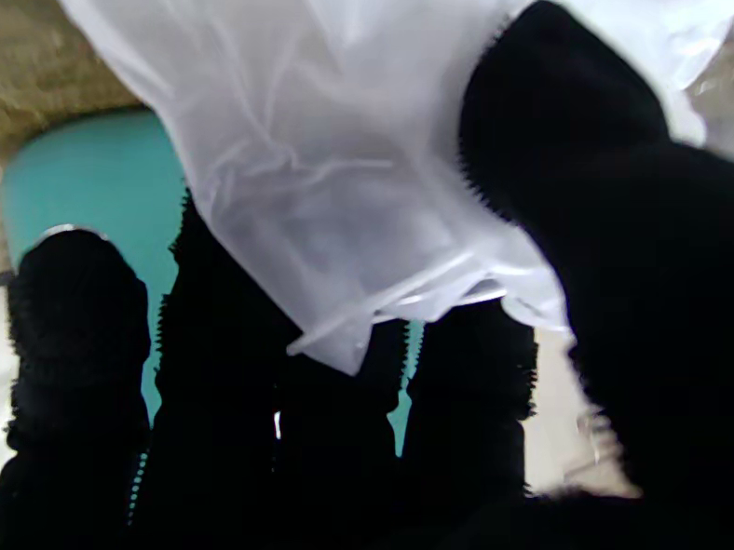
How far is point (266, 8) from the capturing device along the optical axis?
0.277ft

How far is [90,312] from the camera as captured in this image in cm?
8.8

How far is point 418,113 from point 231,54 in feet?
0.11

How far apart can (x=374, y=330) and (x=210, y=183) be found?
1.66 inches

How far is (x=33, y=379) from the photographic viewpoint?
89mm

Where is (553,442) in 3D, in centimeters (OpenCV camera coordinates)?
(22.8, 20.7, 65.5)

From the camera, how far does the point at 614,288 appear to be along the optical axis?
0.07 meters

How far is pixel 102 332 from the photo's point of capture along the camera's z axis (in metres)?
0.09

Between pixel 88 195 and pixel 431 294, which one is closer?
pixel 431 294

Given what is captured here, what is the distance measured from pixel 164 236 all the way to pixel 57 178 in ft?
0.13

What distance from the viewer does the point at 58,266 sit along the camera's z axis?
85 mm

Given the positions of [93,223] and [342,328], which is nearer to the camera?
[342,328]

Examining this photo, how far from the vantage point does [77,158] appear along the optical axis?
0.524 feet

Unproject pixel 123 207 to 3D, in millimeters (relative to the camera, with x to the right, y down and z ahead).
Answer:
(-80, -22, 160)

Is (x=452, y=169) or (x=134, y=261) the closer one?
(x=452, y=169)

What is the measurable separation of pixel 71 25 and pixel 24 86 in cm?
3.3

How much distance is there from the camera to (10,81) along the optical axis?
134 millimetres

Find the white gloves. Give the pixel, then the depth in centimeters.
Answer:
(340, 173), 9.3 centimeters
